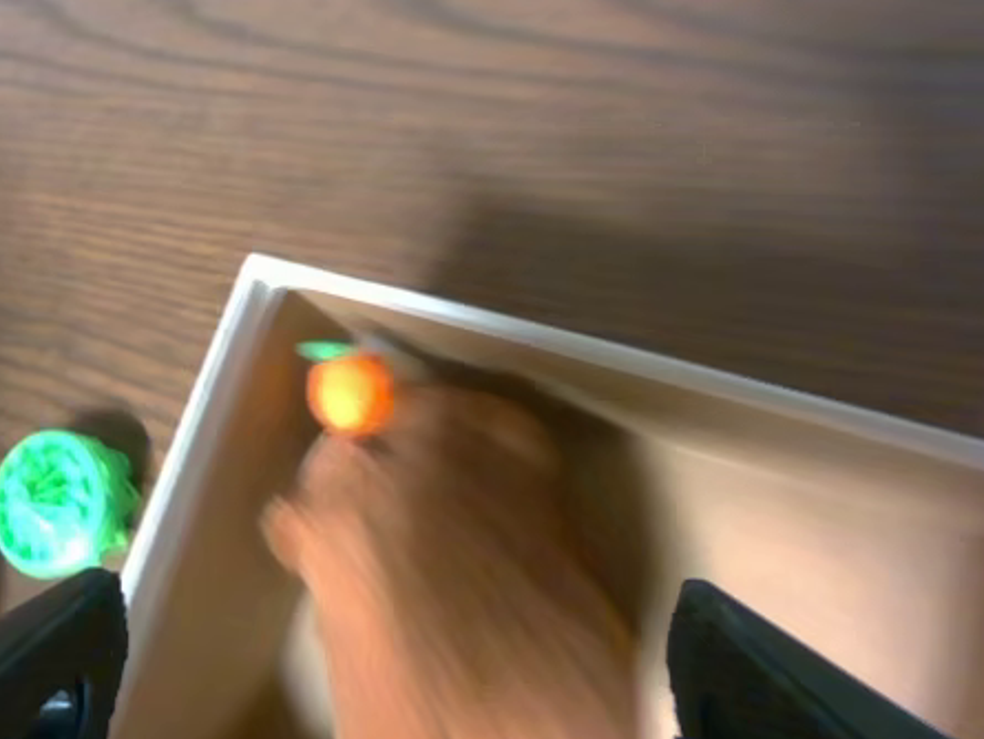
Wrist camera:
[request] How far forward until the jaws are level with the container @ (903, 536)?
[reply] Still 9.1 centimeters.
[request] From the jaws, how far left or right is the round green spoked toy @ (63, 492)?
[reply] My estimate is 11.9 centimeters left.
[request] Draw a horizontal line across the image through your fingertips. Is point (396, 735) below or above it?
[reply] In the image, point (396, 735) is below the fingertips.
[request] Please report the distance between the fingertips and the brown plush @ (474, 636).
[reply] About 6.7 centimeters from the brown plush @ (474, 636).
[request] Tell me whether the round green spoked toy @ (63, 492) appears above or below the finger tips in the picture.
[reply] In the picture, the round green spoked toy @ (63, 492) is above the finger tips.
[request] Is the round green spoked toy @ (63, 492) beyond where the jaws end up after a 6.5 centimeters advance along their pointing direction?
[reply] yep
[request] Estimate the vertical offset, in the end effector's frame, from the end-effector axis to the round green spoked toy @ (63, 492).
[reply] You'd move 7.7 centimeters down.
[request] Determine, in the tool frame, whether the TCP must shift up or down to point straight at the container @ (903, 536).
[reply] Move the gripper down.
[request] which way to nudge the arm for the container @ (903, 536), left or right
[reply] That's right.
